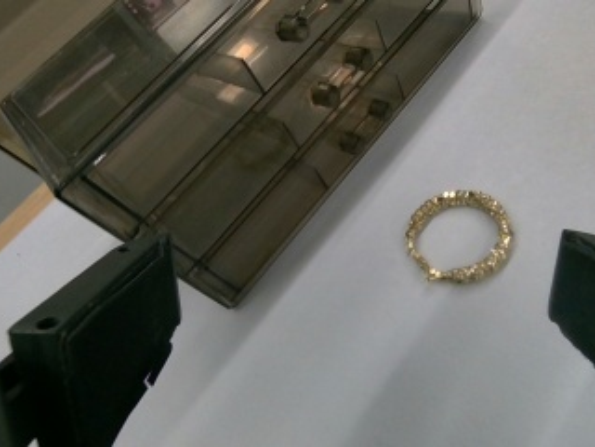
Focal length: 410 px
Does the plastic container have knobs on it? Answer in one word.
Yes
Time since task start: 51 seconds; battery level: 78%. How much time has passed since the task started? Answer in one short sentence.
51 seconds have passed since the task started.
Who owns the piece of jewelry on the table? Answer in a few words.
The photo can't show that.
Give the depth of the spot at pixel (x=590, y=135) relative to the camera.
17.5 centimeters
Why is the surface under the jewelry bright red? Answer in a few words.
It isn't red; it's whitish.
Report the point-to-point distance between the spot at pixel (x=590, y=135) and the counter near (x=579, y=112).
1.5 centimeters
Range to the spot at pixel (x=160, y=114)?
15.3 centimeters
